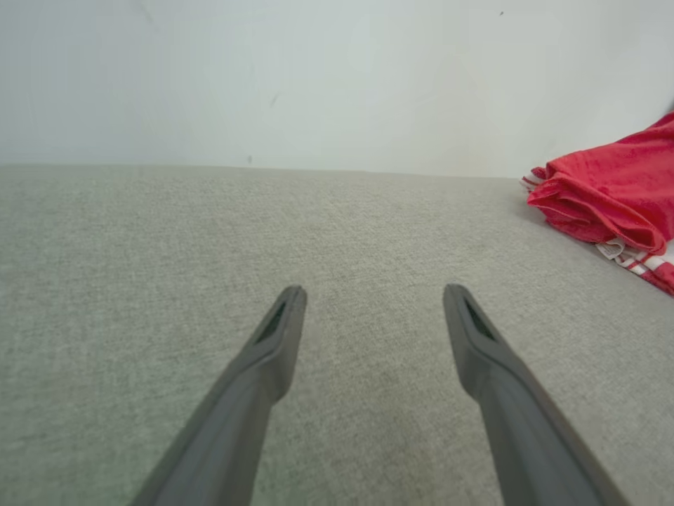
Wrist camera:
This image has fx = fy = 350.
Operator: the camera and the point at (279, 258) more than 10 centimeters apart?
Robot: yes
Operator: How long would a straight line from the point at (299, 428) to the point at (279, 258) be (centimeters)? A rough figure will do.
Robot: Approximately 9 centimeters.
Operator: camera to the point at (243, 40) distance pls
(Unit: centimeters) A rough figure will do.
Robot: The point at (243, 40) sits about 44 centimeters away.
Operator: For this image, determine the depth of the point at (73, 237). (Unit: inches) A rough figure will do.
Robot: Looks like 7 inches.
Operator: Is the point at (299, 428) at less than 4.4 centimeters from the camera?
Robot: no
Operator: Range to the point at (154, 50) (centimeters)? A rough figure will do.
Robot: Looks like 41 centimeters.
